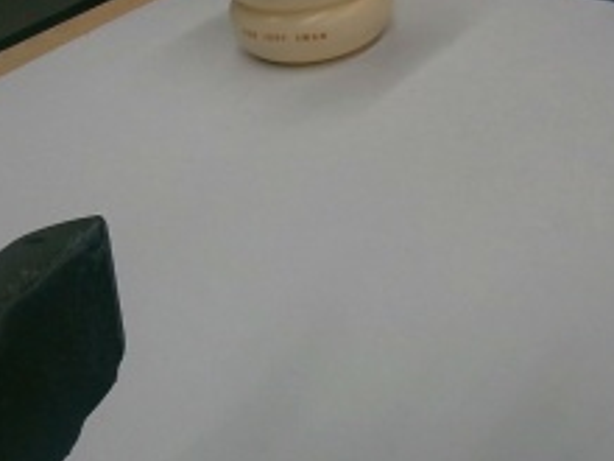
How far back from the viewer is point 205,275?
0.256m

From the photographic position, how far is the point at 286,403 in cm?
20.2

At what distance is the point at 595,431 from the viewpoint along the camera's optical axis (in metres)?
0.175

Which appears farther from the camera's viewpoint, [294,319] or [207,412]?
[294,319]

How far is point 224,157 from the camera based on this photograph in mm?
318

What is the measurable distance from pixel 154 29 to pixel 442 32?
21.1cm

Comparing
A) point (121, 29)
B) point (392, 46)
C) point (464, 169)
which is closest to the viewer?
point (464, 169)

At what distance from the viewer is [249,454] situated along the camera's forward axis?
0.191 m

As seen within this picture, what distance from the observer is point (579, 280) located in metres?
0.219

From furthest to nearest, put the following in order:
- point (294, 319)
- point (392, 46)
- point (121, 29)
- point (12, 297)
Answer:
1. point (121, 29)
2. point (392, 46)
3. point (294, 319)
4. point (12, 297)

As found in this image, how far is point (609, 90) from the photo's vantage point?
0.308m

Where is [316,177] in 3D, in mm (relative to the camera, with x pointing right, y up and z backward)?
(5, 25, -293)

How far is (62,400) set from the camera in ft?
0.260

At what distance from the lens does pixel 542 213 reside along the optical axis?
249 mm

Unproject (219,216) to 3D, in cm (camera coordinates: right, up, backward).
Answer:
(-4.0, 0.6, -28.3)

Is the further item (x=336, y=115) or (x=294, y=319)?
(x=336, y=115)

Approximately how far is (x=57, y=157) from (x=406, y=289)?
21.8 centimetres

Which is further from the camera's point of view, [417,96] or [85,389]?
[417,96]

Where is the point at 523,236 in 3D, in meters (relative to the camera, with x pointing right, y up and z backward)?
(0.088, -0.002, -0.241)

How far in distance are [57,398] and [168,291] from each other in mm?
175

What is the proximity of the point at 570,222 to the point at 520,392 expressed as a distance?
87 mm

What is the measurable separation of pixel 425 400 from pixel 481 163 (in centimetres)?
13.0

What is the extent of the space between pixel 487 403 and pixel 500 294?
48mm
